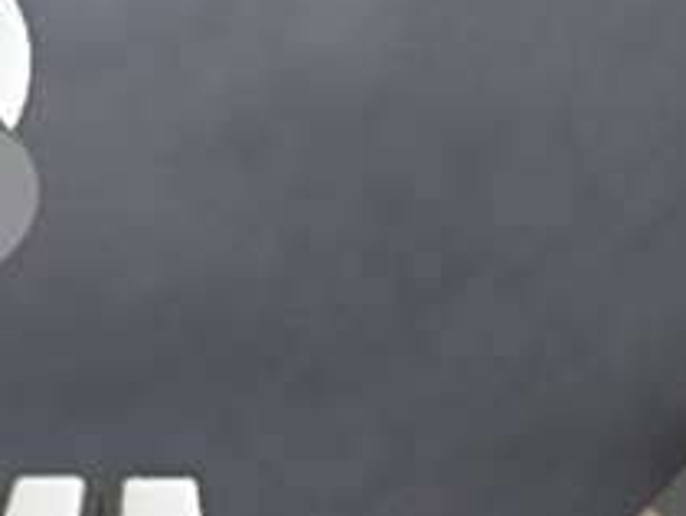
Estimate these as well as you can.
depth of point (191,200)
413 mm
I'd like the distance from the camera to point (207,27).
372 mm
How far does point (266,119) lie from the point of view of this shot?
413 mm
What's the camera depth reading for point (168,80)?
374 mm
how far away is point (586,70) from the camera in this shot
521 mm
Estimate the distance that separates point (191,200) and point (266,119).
51 mm
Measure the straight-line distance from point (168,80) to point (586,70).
255 mm
